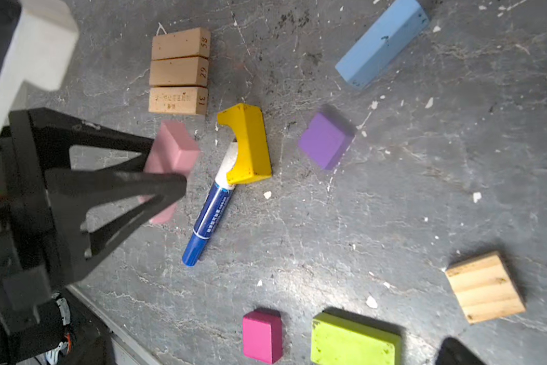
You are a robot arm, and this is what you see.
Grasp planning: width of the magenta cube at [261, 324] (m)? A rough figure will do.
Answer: approximately 0.03m
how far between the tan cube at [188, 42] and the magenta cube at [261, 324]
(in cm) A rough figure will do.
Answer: approximately 25cm
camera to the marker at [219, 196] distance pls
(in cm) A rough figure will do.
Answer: approximately 31cm
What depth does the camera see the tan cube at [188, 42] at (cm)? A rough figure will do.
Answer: approximately 34cm
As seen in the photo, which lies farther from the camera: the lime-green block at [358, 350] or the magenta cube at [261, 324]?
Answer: the magenta cube
